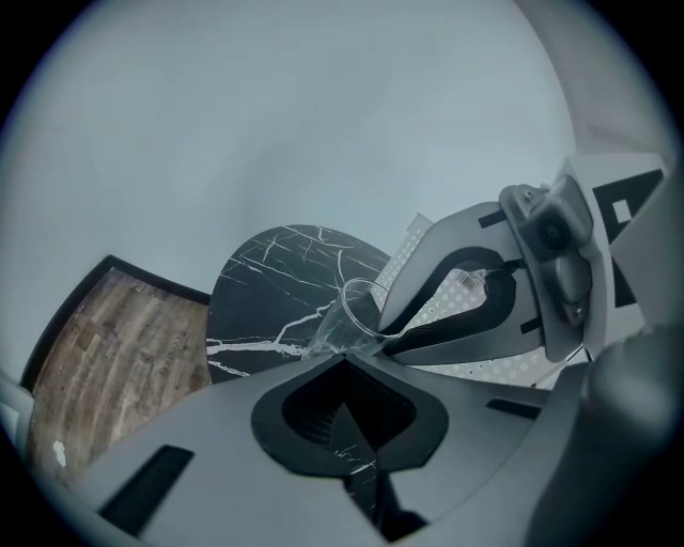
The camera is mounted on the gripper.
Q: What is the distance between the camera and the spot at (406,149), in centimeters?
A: Looks like 48.5cm.
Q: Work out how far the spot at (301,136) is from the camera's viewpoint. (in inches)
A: Roughly 16.5in.
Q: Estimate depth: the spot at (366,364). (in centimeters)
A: It's roughly 9.1cm from the lens.
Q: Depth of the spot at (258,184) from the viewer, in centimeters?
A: Its depth is about 48.8cm.
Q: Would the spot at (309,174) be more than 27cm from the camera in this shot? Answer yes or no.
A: Yes
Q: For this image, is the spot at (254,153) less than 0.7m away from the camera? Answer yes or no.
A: Yes
